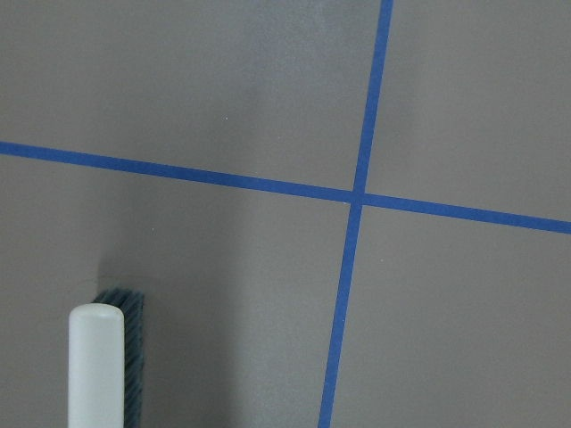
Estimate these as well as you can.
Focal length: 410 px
How much distance separates the camera from the point at (155,18)? Answer: 33.3 centimeters
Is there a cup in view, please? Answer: No, there isn't a cup in view.
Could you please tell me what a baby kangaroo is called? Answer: A joey.
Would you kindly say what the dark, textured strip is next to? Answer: It is next to the white object with a rounded end.
Say the depth of the point at (154,242). Answer: 34.0 centimeters
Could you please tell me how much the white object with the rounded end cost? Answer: Its price can't be told from the photo.
What distance separates the point located at (96,365) from the camera? Answer: 28.8 centimeters
